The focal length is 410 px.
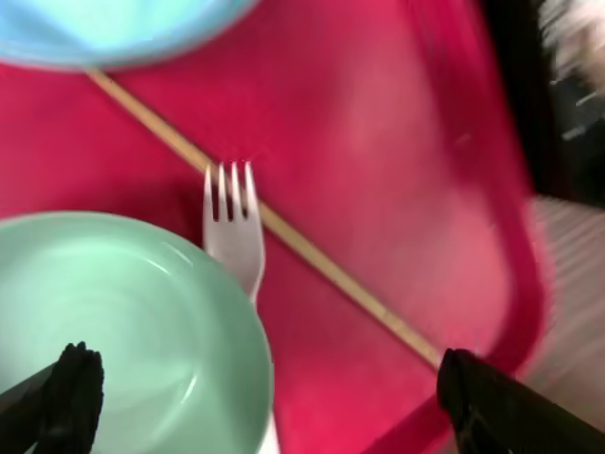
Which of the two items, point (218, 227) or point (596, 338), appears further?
point (596, 338)

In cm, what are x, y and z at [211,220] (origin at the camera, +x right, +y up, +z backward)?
(-3.7, 0.3, -16.4)

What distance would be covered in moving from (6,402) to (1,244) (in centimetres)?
7.3

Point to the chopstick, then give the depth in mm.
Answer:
(299, 246), 187 mm

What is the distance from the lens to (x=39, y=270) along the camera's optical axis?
138mm

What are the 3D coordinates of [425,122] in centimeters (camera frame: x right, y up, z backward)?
(6.2, 5.2, -21.0)

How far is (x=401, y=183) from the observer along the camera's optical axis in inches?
8.19

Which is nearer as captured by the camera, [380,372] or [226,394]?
[226,394]

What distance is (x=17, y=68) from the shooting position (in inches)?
5.38

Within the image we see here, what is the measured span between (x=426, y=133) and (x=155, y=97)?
0.132 meters

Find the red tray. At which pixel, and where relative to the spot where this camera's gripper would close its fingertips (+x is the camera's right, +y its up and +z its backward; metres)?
[400, 150], offset (0.055, 0.072, -0.111)

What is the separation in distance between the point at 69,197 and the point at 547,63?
20.8cm

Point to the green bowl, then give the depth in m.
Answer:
[59,329], 0.147 m

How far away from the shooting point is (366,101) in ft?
0.640

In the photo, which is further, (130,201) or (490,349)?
(490,349)

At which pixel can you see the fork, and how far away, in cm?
[233,227], 16.9 cm

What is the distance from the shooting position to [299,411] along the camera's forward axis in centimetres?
19.9

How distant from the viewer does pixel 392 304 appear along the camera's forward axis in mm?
213

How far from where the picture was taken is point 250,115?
0.173 meters

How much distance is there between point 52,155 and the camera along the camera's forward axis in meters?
0.144

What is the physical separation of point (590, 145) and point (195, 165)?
0.788 feet
